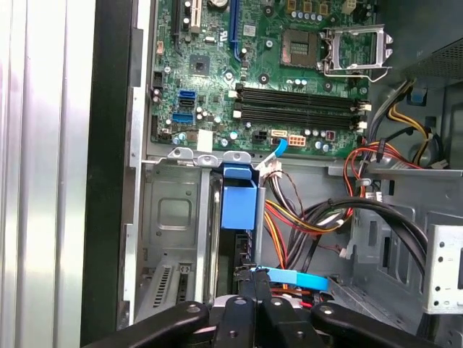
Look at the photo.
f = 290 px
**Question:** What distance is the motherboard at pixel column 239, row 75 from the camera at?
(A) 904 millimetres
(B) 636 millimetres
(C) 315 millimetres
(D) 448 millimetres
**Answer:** C

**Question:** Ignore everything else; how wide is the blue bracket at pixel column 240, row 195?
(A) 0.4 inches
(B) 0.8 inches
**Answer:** B

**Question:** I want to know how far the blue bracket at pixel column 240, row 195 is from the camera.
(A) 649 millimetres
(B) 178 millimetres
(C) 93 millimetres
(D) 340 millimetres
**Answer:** B

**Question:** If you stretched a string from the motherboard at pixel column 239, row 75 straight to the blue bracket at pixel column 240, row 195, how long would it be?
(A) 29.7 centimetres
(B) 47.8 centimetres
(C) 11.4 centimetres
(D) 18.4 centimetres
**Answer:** D

